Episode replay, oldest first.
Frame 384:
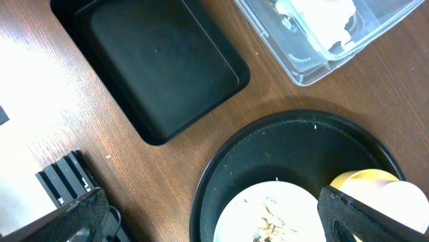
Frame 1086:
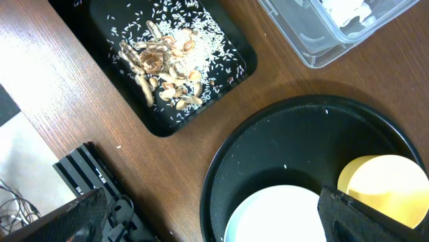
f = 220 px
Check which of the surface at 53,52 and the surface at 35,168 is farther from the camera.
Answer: The surface at 35,168.
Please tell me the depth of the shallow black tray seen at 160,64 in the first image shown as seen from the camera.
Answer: 35.7 cm.
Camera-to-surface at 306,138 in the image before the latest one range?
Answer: 36.7 cm.
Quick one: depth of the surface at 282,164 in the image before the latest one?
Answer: 36.2 cm.
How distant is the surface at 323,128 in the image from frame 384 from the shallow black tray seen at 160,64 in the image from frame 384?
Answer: 29.3 cm.
